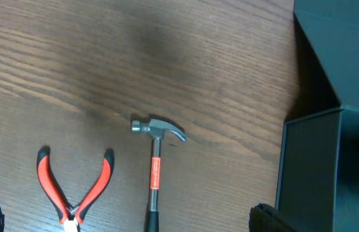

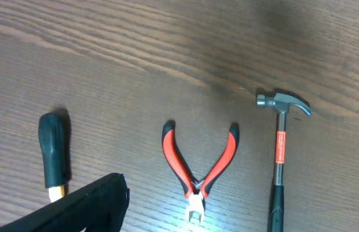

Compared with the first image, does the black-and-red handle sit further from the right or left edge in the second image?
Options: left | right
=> left
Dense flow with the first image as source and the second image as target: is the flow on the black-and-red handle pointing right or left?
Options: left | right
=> right
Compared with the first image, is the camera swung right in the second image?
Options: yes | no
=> no
